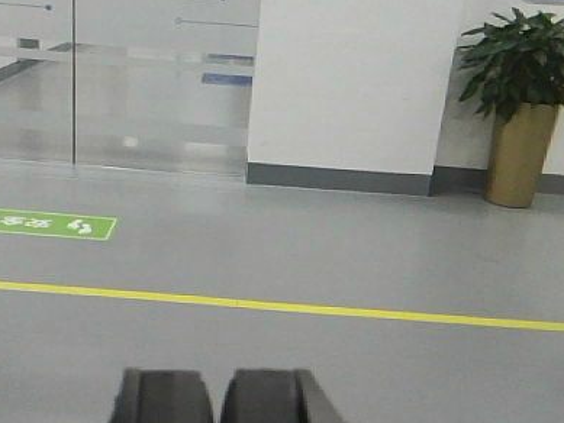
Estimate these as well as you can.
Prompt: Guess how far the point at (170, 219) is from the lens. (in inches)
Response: Roughly 118.7 in.

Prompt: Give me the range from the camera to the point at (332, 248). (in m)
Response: The camera is 2.879 m from the point at (332, 248).

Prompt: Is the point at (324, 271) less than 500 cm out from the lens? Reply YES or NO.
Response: YES

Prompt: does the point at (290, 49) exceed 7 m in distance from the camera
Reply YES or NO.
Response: NO

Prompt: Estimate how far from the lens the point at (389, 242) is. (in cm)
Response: About 301.8 cm.

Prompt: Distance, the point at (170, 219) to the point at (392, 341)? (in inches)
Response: Straight line: 47.6 in.

